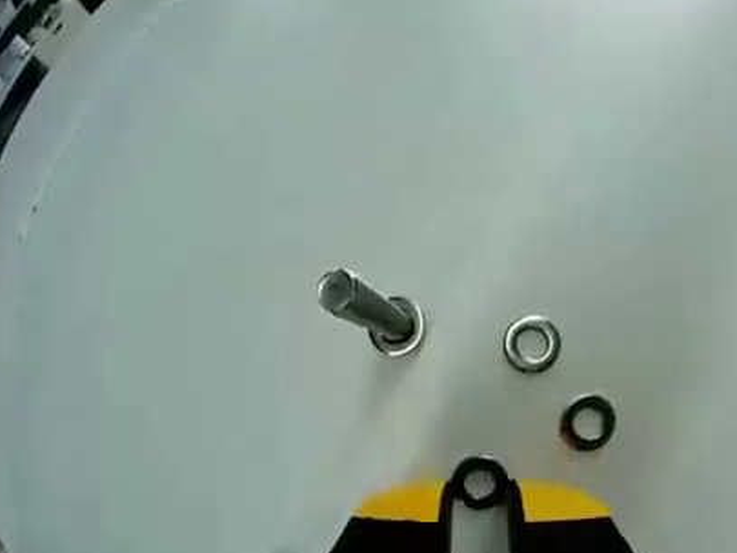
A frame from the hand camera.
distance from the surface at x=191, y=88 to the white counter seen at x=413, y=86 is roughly 165 millimetres
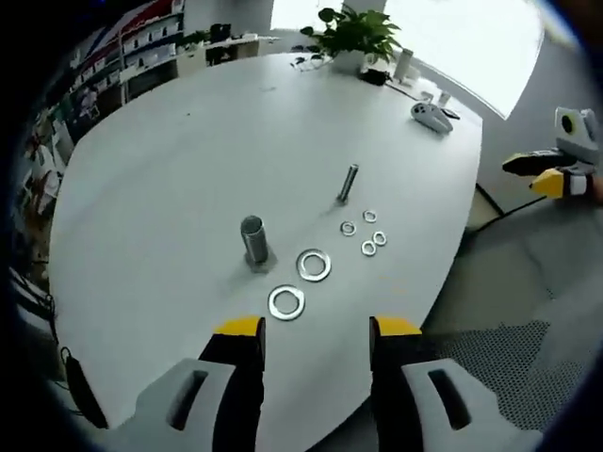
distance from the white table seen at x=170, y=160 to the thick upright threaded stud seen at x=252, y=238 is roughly 266 millimetres
